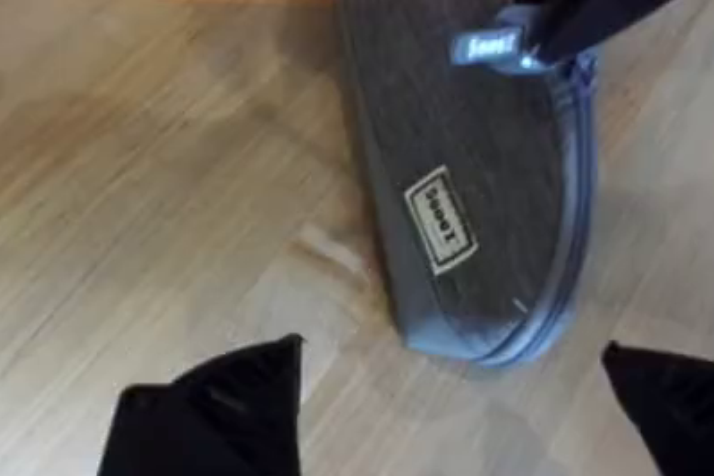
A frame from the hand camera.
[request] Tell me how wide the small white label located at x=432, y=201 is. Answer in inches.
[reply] around 0.8 in
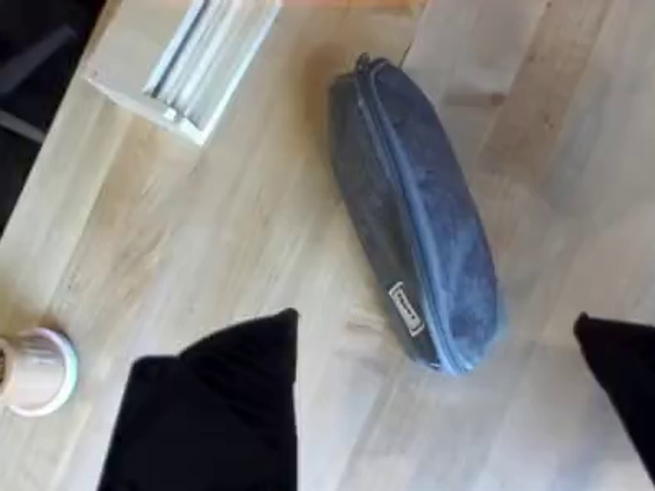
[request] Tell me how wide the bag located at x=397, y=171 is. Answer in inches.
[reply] around 3.3 in
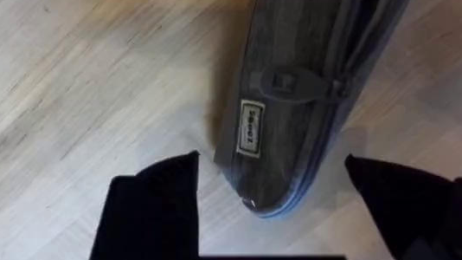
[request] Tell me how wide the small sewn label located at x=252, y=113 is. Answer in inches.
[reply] around 0.6 in
